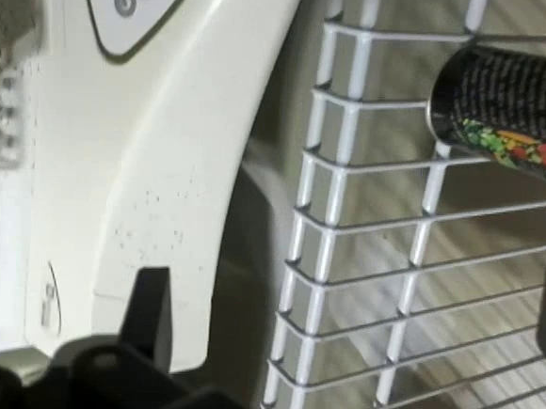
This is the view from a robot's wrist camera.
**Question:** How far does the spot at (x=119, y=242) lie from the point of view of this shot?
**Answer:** about 48.8 cm

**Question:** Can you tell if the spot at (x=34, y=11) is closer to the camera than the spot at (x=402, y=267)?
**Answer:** no

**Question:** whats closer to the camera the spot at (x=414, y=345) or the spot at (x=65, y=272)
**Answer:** the spot at (x=414, y=345)

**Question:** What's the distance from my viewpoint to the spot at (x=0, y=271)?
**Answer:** about 52.6 cm

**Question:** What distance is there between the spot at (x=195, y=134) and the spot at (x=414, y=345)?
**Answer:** about 21.1 cm

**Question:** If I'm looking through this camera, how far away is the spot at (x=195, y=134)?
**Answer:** about 46.1 cm

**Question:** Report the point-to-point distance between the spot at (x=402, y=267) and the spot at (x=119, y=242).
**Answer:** about 24.8 cm

